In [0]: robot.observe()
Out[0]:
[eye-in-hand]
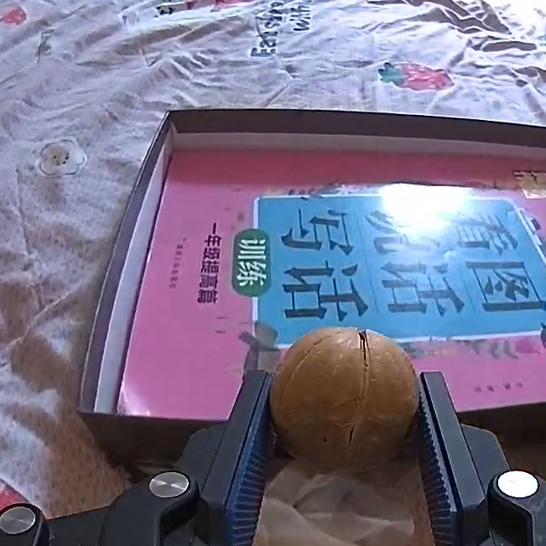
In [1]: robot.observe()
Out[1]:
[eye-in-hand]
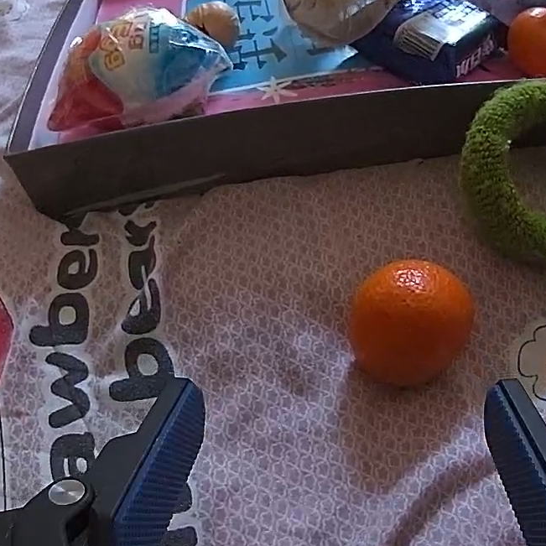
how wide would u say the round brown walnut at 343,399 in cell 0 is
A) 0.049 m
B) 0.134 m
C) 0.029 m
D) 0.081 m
C

